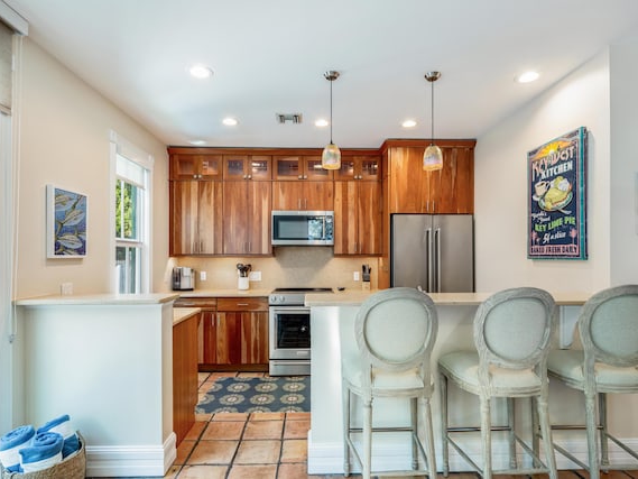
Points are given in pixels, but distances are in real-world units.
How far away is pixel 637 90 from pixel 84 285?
3735mm

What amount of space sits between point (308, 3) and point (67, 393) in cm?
246

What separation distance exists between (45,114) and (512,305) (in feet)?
9.26

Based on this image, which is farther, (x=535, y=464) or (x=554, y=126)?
(x=554, y=126)

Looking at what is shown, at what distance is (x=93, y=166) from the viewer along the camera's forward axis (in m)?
2.65

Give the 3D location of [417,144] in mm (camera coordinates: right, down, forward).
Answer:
(1060, -1026, 3901)

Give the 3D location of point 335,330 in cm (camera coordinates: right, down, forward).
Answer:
(10, 55, 220)

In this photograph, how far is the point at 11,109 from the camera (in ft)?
6.23

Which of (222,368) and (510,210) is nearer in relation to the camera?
(510,210)

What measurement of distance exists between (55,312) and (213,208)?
233 centimetres

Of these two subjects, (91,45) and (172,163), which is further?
(172,163)

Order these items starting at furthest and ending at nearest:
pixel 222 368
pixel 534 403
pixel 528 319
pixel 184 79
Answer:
pixel 222 368
pixel 184 79
pixel 534 403
pixel 528 319

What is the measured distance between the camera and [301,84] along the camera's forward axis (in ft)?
8.51

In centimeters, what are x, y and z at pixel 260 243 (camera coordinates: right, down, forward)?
(-69, 5, 424)

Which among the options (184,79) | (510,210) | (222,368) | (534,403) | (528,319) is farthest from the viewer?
(222,368)

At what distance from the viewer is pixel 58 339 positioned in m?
2.04

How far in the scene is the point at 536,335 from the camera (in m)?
1.75

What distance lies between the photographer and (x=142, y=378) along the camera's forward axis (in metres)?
2.09

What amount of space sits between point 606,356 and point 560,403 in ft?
1.95

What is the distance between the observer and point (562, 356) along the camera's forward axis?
2.02 m

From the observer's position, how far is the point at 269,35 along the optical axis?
6.58ft

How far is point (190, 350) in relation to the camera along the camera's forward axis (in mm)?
2645

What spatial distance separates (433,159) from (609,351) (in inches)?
54.9
